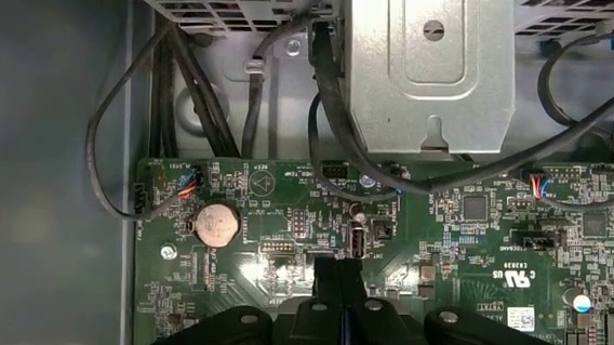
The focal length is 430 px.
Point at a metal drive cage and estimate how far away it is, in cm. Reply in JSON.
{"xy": [431, 7], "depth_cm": 12.5}
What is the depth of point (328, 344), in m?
0.091
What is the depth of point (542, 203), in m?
0.205
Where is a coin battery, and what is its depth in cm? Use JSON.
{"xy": [217, 225], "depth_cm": 19.8}
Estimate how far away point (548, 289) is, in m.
0.204
